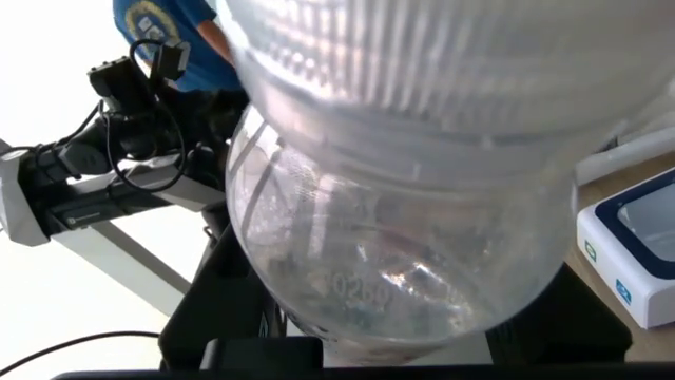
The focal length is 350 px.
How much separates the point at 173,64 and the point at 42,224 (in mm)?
289

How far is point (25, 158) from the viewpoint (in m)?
0.430

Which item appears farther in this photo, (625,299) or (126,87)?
(126,87)

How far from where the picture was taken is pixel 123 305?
1397 millimetres

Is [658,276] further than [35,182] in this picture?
No

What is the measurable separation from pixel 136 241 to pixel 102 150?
3.537 ft

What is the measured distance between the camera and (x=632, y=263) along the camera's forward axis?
261mm

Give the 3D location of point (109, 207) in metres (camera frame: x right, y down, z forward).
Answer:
(-0.305, 0.025, 0.464)

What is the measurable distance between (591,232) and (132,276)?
151.3 centimetres

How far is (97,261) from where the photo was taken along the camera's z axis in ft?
4.289

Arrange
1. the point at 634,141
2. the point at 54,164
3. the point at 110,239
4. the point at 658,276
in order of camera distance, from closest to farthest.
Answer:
the point at 658,276 → the point at 634,141 → the point at 54,164 → the point at 110,239

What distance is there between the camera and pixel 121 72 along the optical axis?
383 millimetres

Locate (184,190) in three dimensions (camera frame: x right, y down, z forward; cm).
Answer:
(-19.6, 0.2, 44.9)

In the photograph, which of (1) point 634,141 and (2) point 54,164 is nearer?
(1) point 634,141

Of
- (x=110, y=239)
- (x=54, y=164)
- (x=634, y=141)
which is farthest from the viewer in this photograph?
(x=110, y=239)

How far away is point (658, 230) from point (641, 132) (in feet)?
0.494

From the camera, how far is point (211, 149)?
1.430 ft

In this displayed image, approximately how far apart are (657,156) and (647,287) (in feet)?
0.587

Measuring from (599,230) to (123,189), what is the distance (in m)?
0.528

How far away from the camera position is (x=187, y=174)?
442 millimetres

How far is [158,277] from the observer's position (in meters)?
1.391

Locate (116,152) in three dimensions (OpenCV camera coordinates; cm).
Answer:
(-26.4, -4.4, 41.5)

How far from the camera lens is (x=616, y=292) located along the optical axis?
280 millimetres
